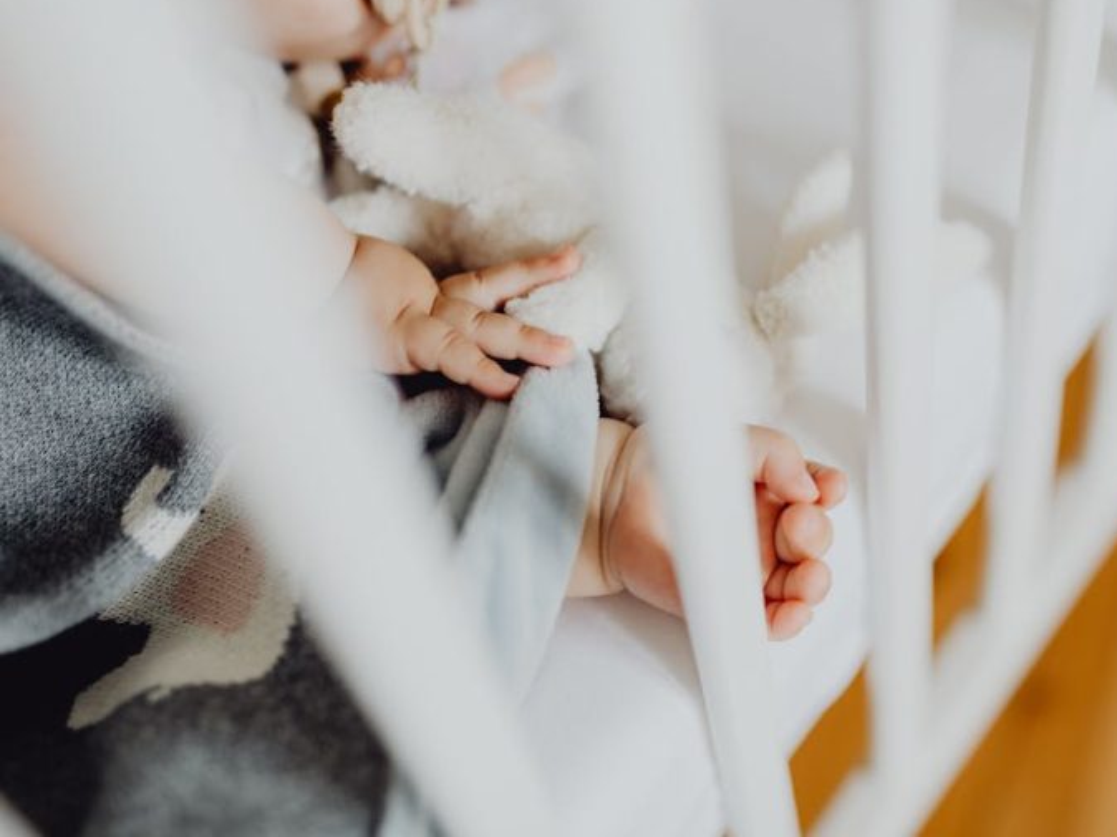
Quick one: depth of the white plush toy?

That's 532 mm.

